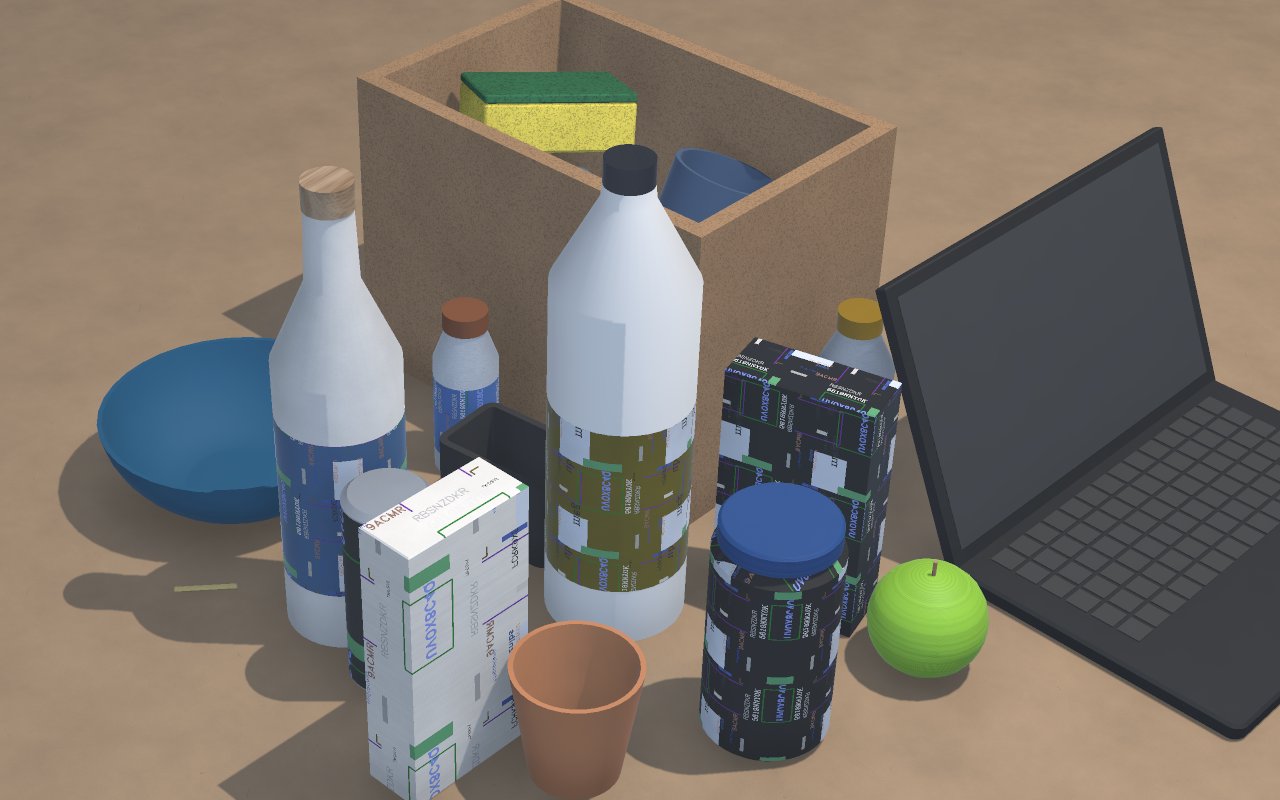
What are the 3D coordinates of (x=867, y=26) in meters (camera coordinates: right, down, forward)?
(0.215, -0.353, 2.073)

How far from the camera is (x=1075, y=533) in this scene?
142.1 centimetres

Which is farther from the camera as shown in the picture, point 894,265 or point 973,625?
point 894,265

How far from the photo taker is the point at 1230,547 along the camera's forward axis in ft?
4.64

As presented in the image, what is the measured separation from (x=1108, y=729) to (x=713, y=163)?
1.576 ft

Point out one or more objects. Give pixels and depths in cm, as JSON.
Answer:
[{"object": "bottle", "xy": [330, 403], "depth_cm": 122.2}, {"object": "box", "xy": [443, 627], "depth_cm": 116.3}]

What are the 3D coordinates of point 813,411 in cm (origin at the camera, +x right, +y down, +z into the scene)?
(10.1, 0.7, 127.2)

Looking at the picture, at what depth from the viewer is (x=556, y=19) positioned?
158.1 cm

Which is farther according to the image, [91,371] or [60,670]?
[91,371]

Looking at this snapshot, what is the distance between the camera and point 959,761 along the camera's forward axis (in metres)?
1.26

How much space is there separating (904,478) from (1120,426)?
0.506ft

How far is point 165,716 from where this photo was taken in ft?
4.17

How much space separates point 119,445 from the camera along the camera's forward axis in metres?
1.43

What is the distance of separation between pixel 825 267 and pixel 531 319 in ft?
0.64

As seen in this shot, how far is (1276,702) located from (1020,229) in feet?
1.11

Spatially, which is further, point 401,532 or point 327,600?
point 327,600

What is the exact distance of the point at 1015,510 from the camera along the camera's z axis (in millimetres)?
1426

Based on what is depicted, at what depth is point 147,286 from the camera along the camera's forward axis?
5.419ft
